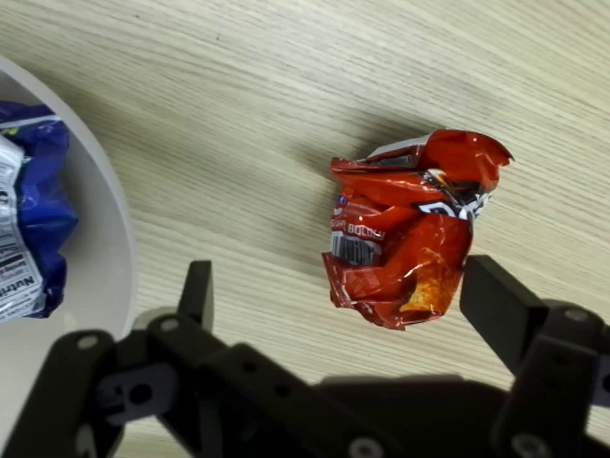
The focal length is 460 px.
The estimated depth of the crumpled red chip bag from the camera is 25.4 cm.
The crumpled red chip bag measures 7.7 cm across.
